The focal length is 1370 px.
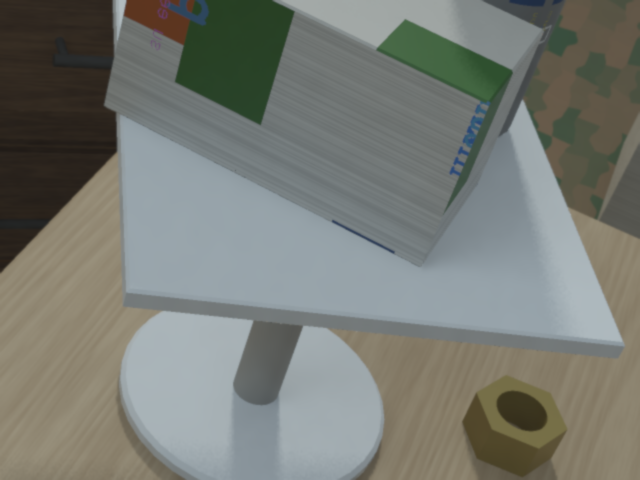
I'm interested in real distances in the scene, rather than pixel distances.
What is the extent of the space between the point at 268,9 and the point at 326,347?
23.4 centimetres

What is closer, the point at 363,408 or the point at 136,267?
the point at 136,267

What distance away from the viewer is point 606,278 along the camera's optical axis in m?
0.752

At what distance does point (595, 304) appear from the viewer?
0.478 metres

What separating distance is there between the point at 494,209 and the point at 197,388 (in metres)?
0.166

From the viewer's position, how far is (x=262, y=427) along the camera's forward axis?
0.587 metres

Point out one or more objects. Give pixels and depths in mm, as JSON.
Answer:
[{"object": "box", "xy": [332, 100], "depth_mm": 447}]

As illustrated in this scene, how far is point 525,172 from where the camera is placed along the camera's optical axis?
53.0 centimetres

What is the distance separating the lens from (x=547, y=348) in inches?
18.17

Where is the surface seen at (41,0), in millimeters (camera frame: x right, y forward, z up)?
(-233, 1143, 200)

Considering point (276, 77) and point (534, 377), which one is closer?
point (276, 77)

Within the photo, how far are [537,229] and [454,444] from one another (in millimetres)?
155

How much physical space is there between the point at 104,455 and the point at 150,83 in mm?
171

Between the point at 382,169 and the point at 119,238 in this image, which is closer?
the point at 382,169

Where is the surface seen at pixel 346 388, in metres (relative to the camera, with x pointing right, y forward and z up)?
(0.012, 0.619, -0.067)

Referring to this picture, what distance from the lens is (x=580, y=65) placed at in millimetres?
2681

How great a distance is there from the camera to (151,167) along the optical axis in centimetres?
46.9

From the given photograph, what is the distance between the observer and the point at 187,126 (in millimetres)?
477
